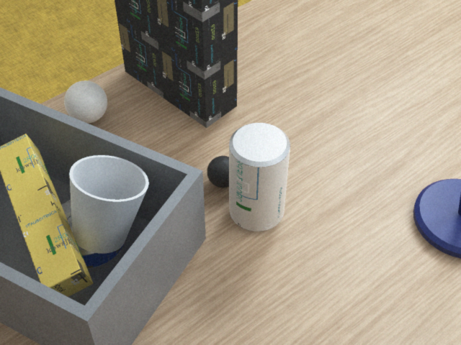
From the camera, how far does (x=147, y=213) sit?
80.9 cm

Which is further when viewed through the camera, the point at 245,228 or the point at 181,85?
the point at 181,85

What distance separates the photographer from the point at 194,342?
2.352 ft

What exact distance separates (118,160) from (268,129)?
166mm

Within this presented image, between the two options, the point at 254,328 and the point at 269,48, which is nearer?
the point at 254,328

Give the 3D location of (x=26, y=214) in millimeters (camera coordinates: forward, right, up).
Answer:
(715, -212, -44)

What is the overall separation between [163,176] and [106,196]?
0.071 metres

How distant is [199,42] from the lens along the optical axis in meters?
0.822

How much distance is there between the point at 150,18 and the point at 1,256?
34.4 cm

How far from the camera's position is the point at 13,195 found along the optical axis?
72.9 cm

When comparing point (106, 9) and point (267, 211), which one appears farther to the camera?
point (106, 9)

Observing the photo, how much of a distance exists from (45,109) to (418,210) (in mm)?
448

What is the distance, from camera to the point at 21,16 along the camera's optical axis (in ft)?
7.145

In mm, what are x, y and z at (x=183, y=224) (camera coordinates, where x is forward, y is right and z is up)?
(722, -50, -55)

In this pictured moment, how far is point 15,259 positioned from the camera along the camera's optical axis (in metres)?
0.782

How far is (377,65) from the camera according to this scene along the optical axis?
1.013 meters

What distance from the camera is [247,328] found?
28.64 inches
